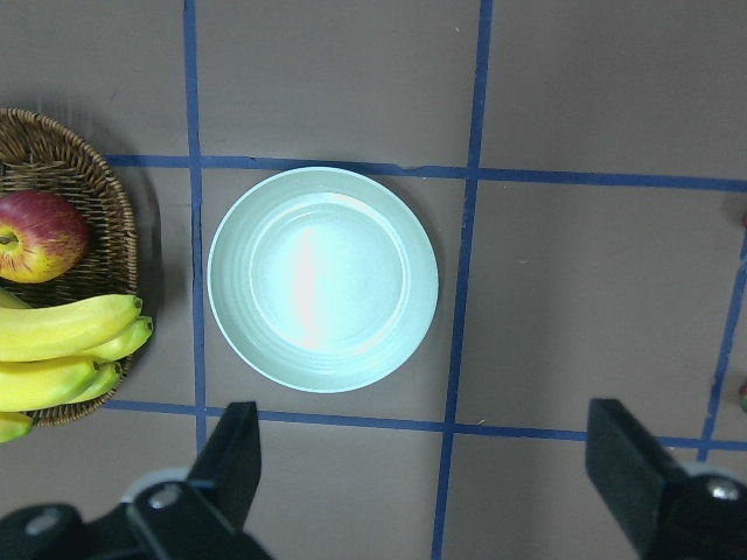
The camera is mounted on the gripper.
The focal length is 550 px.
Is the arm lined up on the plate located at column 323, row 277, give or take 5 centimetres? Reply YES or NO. NO
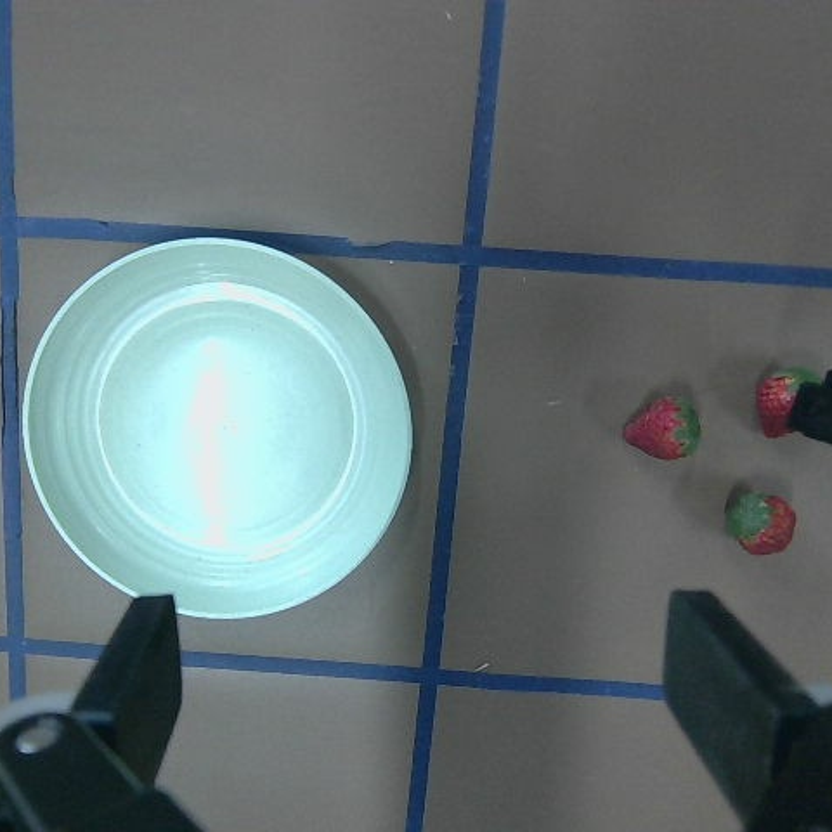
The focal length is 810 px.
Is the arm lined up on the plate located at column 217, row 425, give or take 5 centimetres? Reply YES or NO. NO
